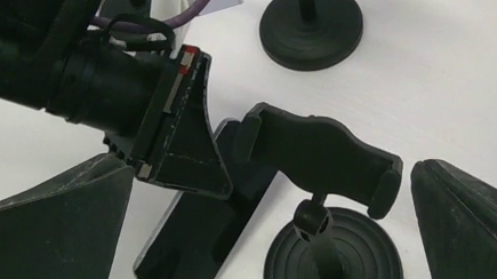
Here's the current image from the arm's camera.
the phone at (198, 231) observed depth (cm)	43.4
the phone at (198, 231) offset from gripper (L/R) (cm; positive means left)	+6.7
